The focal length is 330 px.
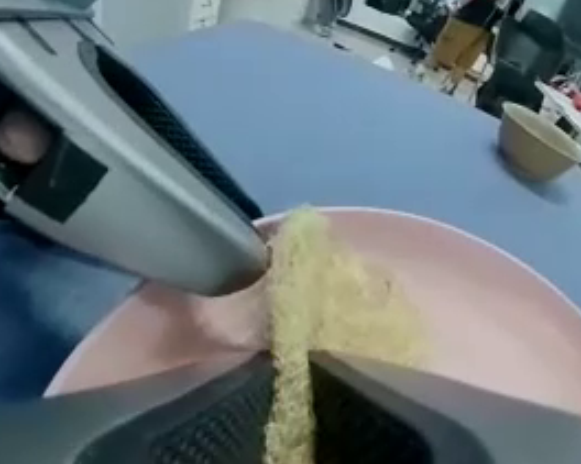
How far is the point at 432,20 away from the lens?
11.447 feet

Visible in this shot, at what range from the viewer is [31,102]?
6.0cm

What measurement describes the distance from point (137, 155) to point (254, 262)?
0.158ft

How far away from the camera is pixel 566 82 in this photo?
3.337 m

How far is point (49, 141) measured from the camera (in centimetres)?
6.5

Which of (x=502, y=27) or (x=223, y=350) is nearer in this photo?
(x=223, y=350)

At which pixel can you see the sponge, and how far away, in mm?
[318, 300], 115 mm

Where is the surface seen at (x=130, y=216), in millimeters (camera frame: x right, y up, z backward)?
(-39, 3, -78)

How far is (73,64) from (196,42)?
335 millimetres

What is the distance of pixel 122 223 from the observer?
0.254 feet

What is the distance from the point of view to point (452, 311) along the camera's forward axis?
161mm

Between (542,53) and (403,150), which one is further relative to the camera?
(542,53)

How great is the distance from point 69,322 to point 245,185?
125 mm

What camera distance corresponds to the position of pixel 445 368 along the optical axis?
0.153 metres

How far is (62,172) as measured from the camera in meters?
0.067

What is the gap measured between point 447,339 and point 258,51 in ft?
1.216

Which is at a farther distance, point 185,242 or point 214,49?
point 214,49

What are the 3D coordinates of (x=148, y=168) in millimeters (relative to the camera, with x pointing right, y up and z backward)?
(-34, 15, -75)
